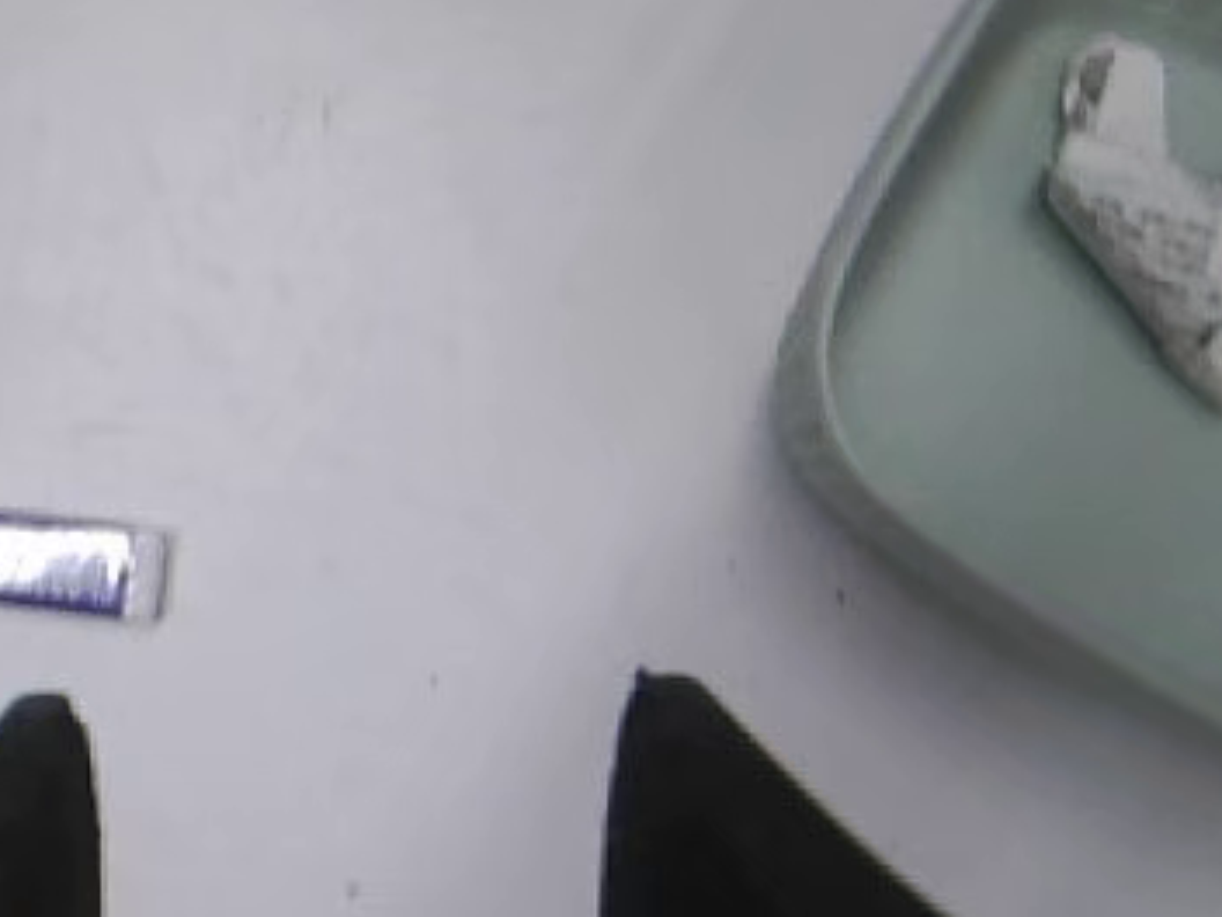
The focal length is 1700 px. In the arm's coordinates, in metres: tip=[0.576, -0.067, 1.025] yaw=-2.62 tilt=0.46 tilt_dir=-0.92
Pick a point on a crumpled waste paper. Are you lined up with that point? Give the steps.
Crumpled waste paper: at (1220, 241)
Spot straight below the gripper: (403, 624)
Error right in the image ≈ 0.160 m
Error up in the image ≈ 0.076 m
Image right, in the arm's axes = (cos(yaw), sin(yaw)) = (cos(-2.62), sin(-2.62)) = (-0.867, -0.498)
Image up, in the arm's axes = (-sin(yaw), cos(yaw)) = (0.498, -0.867)
Move = error right × image right + error up × image up = 0.160 × (-0.867, -0.498) + 0.076 × (0.498, -0.867) = (-0.101, -0.146) m
New position = tip + move = (0.576, -0.067) + (-0.101, -0.146) = (0.475, -0.213) m
Distance to move = √((-0.101)² + (-0.146)²) = 0.178 m
Lined up (within 0.02 m)? 0.178 ≥ 0.02, so no
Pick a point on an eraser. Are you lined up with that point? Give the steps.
Eraser: at (50, 564)
Spot straight below the gripper: (403, 624)
Error right in the image ≈ -0.075 m
Error up in the image ≈ 0.013 m
Image right, in the arm's axes = (cos(yaw), sin(yaw)) = (cos(-2.62), sin(-2.62)) = (-0.867, -0.498)
Image up, in the arm's axes = (-sin(yaw), cos(yaw)) = (0.498, -0.867)
Move = error right × image right + error up × image up = -0.075 × (-0.867, -0.498) + 0.013 × (0.498, -0.867) = (0.071, 0.026) m
New position = tip + move = (0.576, -0.067) + (0.071, 0.026) = (0.647, -0.041) m
Distance to move = √(0.071² + 0.026²) = 0.076 m
Lined up (within 0.02 m)? 0.076 ≥ 0.02, so no
